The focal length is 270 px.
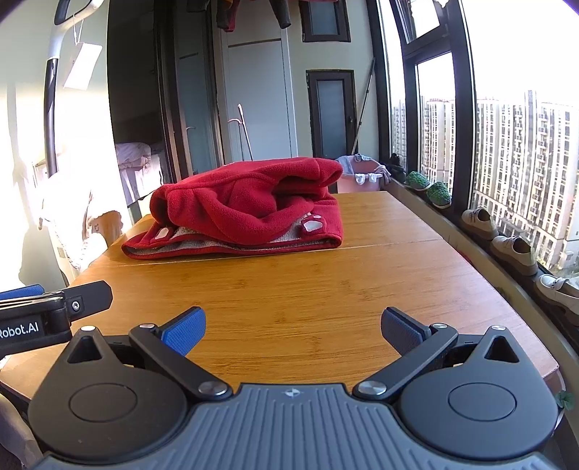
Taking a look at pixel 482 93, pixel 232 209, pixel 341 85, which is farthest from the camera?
pixel 341 85

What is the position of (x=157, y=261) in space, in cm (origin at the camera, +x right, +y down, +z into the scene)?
(-20.9, 2.5, 38.3)

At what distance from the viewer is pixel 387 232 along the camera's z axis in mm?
411

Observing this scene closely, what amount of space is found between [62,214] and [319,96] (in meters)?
2.416

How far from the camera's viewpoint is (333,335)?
22.9 centimetres

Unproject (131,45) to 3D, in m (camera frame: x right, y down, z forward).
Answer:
(-1.000, -1.247, 1.108)

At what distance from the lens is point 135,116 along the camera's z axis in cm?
150.0

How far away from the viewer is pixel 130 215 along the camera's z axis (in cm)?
190.1

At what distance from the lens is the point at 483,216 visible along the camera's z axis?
947mm

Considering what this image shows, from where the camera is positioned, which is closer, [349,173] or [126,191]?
[126,191]

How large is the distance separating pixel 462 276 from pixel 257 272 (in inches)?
10.18

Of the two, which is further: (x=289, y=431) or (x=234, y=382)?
(x=234, y=382)

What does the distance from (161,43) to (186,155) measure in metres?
0.812

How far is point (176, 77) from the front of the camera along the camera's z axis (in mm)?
1379

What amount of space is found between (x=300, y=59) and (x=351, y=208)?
2.278 m

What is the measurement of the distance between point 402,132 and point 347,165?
57.4 centimetres

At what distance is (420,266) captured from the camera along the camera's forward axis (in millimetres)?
314

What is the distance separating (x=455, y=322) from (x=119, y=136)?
2.205 m

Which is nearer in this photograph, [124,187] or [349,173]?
[124,187]

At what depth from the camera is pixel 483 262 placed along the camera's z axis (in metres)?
0.889

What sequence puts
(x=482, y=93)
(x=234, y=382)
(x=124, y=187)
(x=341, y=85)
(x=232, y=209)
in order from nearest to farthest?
(x=234, y=382), (x=232, y=209), (x=482, y=93), (x=124, y=187), (x=341, y=85)

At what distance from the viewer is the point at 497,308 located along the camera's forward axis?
0.222 metres

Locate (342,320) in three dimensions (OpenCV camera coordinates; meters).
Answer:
(0.048, 0.071, 0.247)
